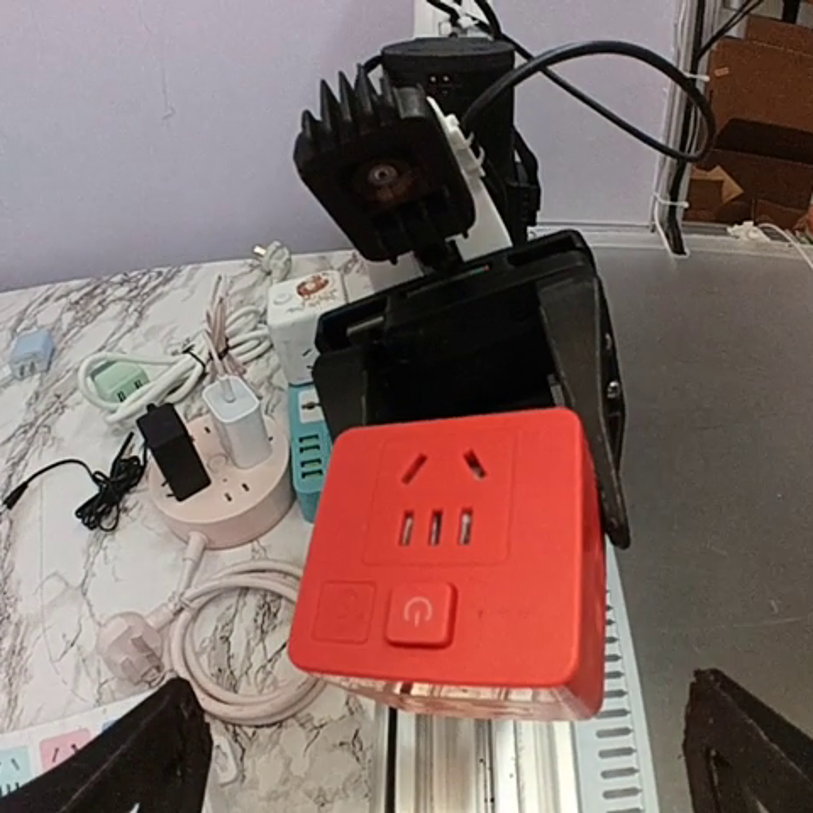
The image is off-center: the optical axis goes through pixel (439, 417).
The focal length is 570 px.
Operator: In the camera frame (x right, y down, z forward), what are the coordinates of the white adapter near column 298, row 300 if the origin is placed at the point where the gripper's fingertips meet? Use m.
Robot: [-0.097, -0.134, 0.286]
